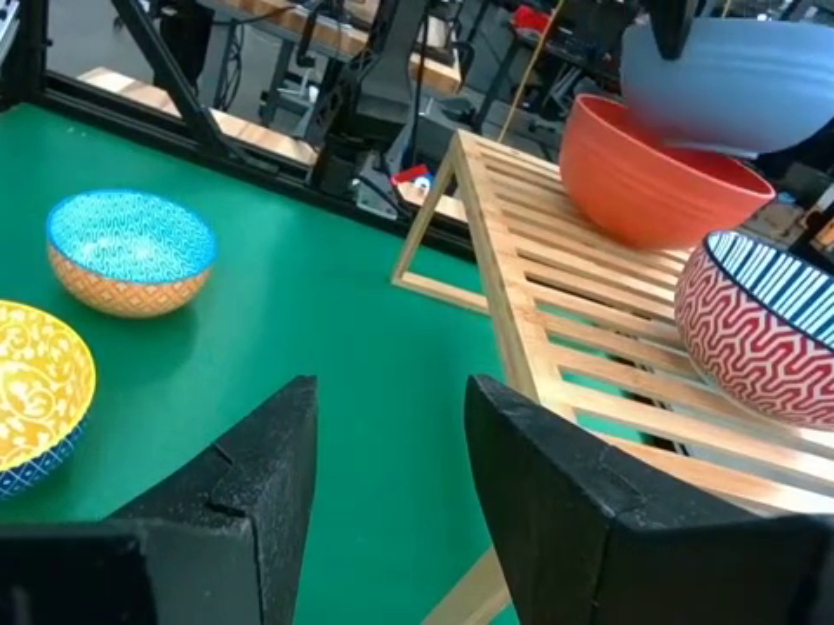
If this photo were printed as a transparency, would the light blue bowl at column 761, row 80 appear on the right or left when viewed face-up?
Answer:
right
Suppose the lens faces north horizontally: is the orange patterned bowl at column 657, row 193 more to the west or east of the image centre?
Answer:
east
To push the orange patterned bowl at column 657, row 193 off the farther of the photo's left and right edges, which side of it do I poke, right or left?
Answer:
right
